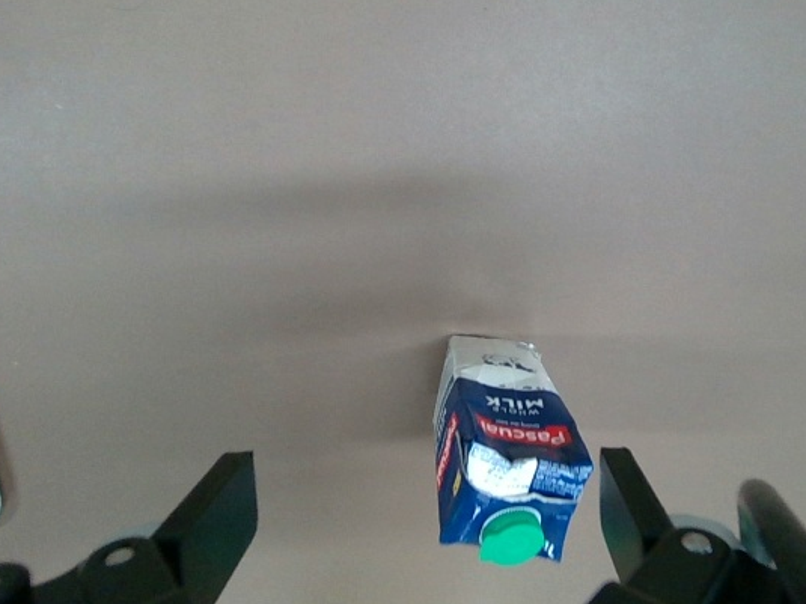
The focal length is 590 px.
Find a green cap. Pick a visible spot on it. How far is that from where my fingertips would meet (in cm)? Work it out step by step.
Where the fingertips would meet: pixel (427, 458), depth ≈ 16.4 cm
Green cap: pixel (514, 533), depth ≈ 29.0 cm
Forward = object depth − fingertip depth = 29.0 − 16.4 = 12.6 cm
Right of the fingertips ≈ 3.5 cm
Down from the fingertips ≈ 8.4 cm
Distance = √(forward² + right² + down²) = √(12.6² + 3.5² + 8.4²) = 15.5 cm
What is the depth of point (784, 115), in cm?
45.3
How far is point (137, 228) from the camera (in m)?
0.471
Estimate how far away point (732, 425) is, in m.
0.502
